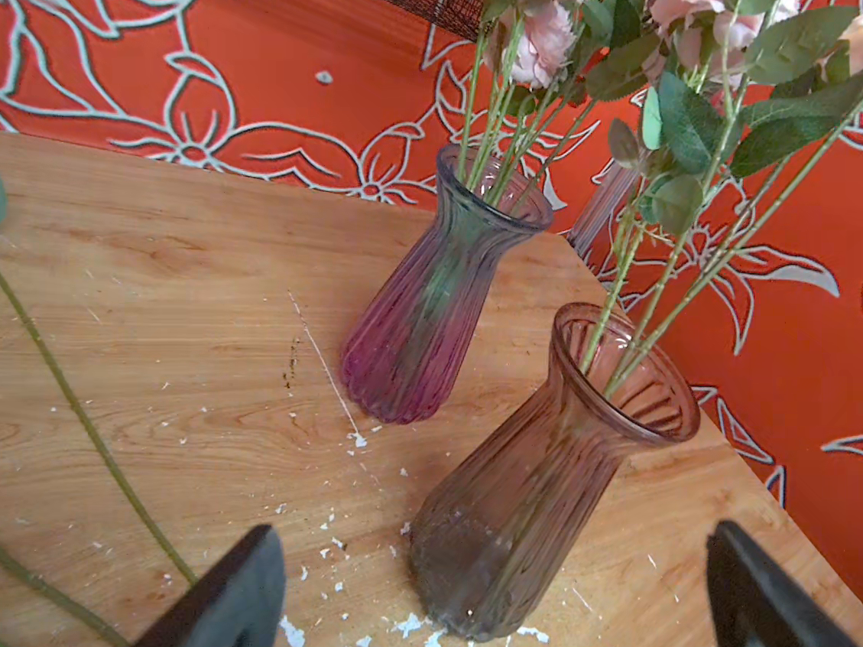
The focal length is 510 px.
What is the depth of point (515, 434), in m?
0.32
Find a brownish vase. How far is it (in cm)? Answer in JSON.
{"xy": [533, 496], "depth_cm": 30.8}
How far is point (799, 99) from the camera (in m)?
0.29
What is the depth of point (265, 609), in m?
0.09
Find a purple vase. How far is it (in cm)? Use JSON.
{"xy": [420, 322], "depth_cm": 42.0}
